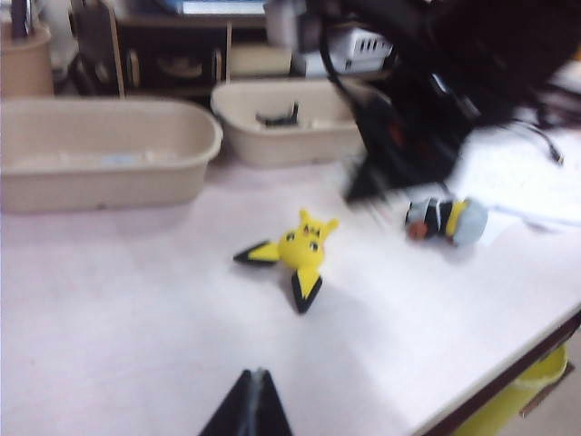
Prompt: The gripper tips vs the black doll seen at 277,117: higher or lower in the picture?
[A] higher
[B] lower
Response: B

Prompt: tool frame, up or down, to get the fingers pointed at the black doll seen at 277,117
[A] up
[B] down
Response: B

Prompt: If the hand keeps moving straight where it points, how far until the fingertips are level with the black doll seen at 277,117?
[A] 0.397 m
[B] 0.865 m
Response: A

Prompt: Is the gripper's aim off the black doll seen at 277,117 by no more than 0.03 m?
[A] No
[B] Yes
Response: A

